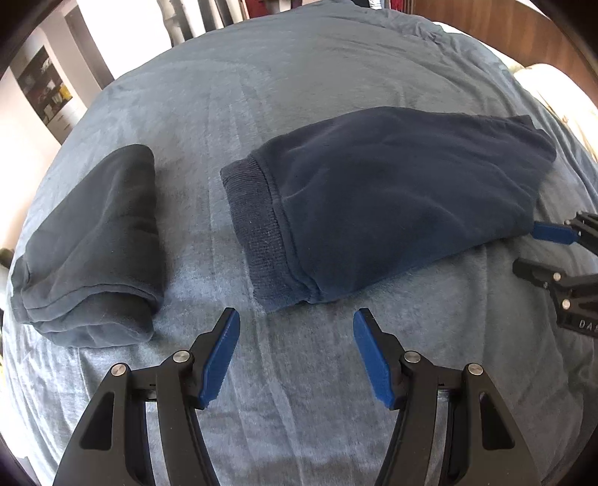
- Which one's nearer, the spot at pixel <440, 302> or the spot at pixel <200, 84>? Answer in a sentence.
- The spot at pixel <440, 302> is closer.
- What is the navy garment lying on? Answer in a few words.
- A blue-grey bedspread
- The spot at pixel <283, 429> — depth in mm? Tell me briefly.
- 115 mm, roughly.
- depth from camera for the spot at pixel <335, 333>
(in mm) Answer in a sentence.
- I'd say 139 mm.
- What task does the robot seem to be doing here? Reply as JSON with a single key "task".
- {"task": "folding clothes"}
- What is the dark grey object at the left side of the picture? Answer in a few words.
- A folded piece of clothing
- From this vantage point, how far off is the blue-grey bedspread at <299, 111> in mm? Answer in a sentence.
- It's 238 mm away.
